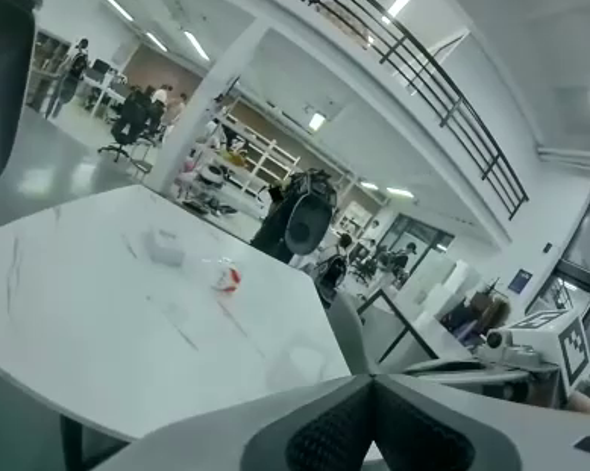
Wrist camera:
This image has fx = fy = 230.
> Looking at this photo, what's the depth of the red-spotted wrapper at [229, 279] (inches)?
It's about 18.7 in away.
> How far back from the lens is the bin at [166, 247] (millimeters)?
I'd estimate 460 mm.
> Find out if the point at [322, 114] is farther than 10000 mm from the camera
nope
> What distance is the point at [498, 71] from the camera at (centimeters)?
Around 258.3 cm.
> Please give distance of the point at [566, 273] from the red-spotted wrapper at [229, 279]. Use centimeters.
Roughly 476.5 cm in a straight line.
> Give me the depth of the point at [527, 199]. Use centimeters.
303.9 cm.
